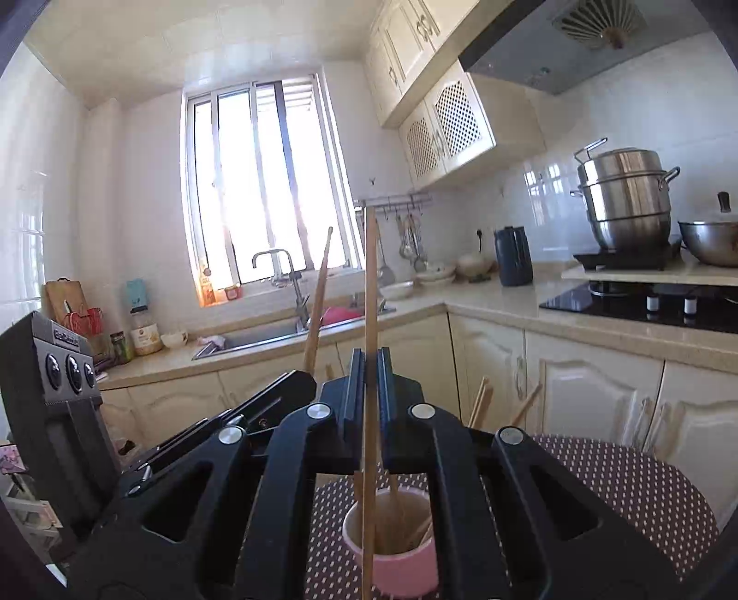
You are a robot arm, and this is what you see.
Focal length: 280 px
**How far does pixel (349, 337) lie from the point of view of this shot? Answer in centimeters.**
96.1 cm.

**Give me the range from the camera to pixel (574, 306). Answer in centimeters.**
58.8 cm.

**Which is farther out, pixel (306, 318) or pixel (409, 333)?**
Pixel (306, 318).

